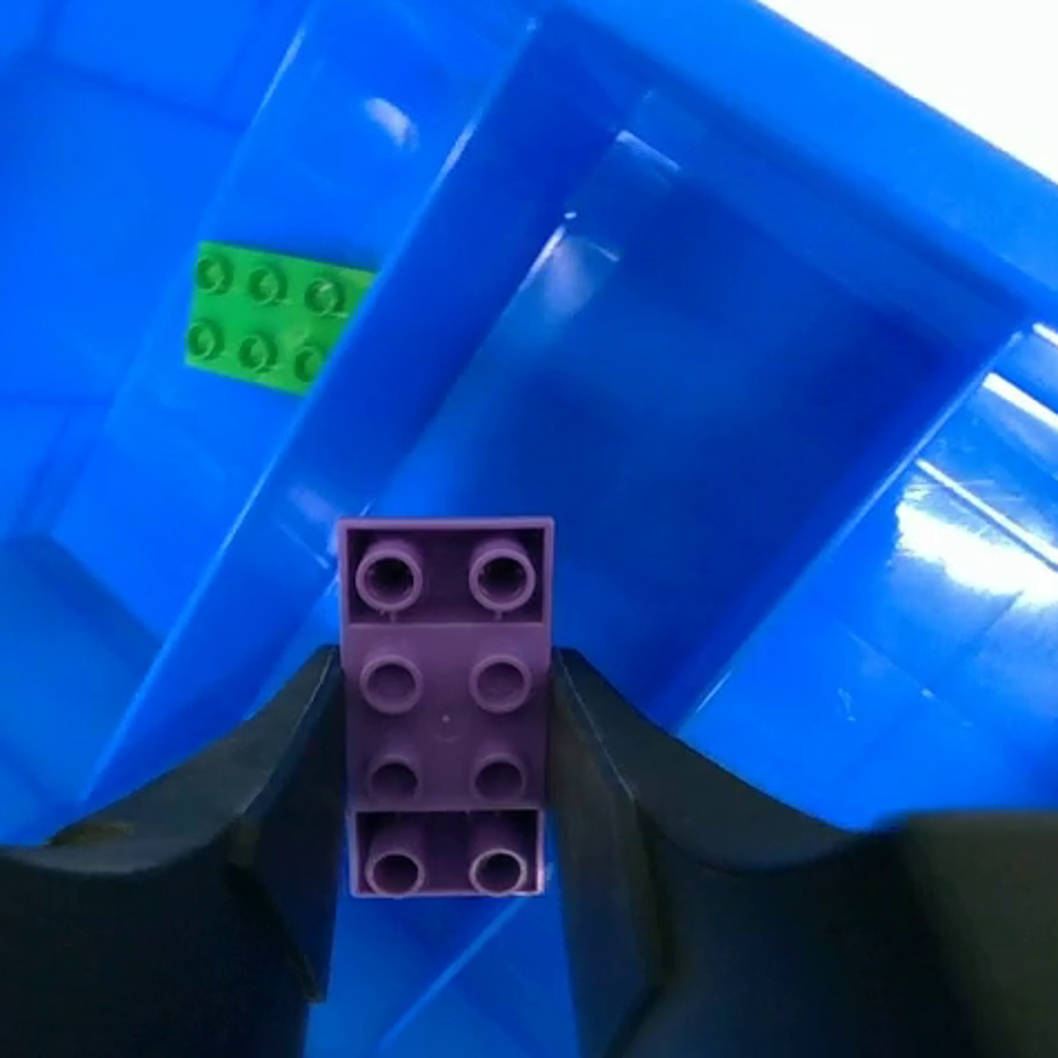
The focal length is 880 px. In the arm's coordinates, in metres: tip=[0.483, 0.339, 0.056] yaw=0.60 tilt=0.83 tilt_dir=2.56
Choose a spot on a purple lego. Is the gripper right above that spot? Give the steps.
Purple lego: at (443, 596)
Going straight down, the gripper lands at: (446, 662)
Error right in the picture ~ 0.005 m
Error up in the picture ~ 0.014 m
Picture right, in the arm's axes = (cos(yaw), sin(yaw)) = (cos(0.60), sin(0.60)) = (0.825, 0.565)
Picture up, in the arm's axes = (-sin(yaw), cos(yaw)) = (-0.565, 0.825)
Move = error right * picture right + error up * picture up = 0.005 * (0.825, 0.565) + 0.014 * (-0.565, 0.825) = (-0.004, 0.014) m
Goal = tip + move = (0.483, 0.339) + (-0.004, 0.014) = (0.479, 0.353) m
Length of the move = sqrt((-0.004)**2 + 0.014**2) = 0.015 m
Lined up (within 0.02 m)? 0.015 < 0.02, so yes
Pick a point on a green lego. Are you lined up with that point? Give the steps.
Green lego: at (272, 314)
Going straight down, the gripper lands at: (446, 662)
Error right in the picture ~ -0.066 m
Error up in the picture ~ 0.068 m
Picture right, in the arm's axes = (cos(yaw), sin(yaw)) = (cos(0.60), sin(0.60)) = (0.825, 0.565)
Picture up, in the arm's axes = (-sin(yaw), cos(yaw)) = (-0.565, 0.825)
Move = error right * picture right + error up * picture up = -0.066 * (0.825, 0.565) + 0.068 * (-0.565, 0.825) = (-0.093, 0.019) m
Goal = tip + move = (0.483, 0.339) + (-0.093, 0.019) = (0.390, 0.358) m
Length of the move = sqrt((-0.093)**2 + 0.019**2) = 0.095 m
Lined up (within 0.02 m)? 0.095 >= 0.02, so no
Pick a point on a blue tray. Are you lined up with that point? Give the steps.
Blue tray: at (710, 307)
Going straight down, the gripper lands at: (446, 662)
Error right in the picture ~ 0.035 m
Error up in the picture ~ 0.064 m
Picture right, in the arm's axes = (cos(yaw), sin(yaw)) = (cos(0.60), sin(0.60)) = (0.825, 0.565)
Picture up, in the arm's axes = (-sin(yaw), cos(yaw)) = (-0.565, 0.825)
Move = error right * picture right + error up * picture up = 0.035 * (0.825, 0.565) + 0.064 * (-0.565, 0.825) = (-0.007, 0.073) m
Goal = tip + move = (0.483, 0.339) + (-0.007, 0.073) = (0.476, 0.412) m
Length of the move = sqrt((-0.007)**2 + 0.073**2) = 0.073 m
Lined up (within 0.02 m)? 0.073 >= 0.02, so no
